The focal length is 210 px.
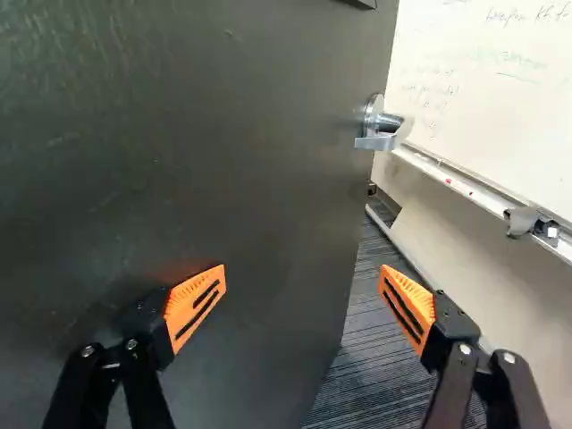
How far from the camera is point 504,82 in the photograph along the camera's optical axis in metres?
0.66

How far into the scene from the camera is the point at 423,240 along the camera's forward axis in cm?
130.2

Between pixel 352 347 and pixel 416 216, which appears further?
pixel 416 216

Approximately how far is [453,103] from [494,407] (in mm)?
1110

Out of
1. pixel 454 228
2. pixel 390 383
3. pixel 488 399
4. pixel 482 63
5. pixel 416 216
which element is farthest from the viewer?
pixel 416 216

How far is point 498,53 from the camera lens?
0.66m

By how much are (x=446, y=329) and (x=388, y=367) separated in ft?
3.50

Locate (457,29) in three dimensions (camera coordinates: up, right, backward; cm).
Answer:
(74.1, 62.3, -78.2)

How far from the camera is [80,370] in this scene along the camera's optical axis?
0.09m

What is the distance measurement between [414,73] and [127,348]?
1398 millimetres

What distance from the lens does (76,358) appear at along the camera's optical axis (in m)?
0.10

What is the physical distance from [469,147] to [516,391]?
101.8 cm

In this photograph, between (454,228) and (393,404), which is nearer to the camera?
(393,404)

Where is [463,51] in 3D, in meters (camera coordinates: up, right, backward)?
(0.647, 0.637, -0.777)

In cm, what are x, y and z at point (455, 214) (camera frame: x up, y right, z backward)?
(4.4, 82.3, -107.6)

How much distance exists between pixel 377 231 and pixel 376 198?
49.9cm

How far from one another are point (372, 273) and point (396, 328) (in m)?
0.35

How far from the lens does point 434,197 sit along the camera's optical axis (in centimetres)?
119.8

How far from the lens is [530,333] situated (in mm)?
784

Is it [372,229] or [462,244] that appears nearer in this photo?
[462,244]

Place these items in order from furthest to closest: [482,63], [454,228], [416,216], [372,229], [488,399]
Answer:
[372,229] > [416,216] > [454,228] > [482,63] > [488,399]

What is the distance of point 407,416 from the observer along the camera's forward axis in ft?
2.62

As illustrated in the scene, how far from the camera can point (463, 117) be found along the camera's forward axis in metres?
0.83
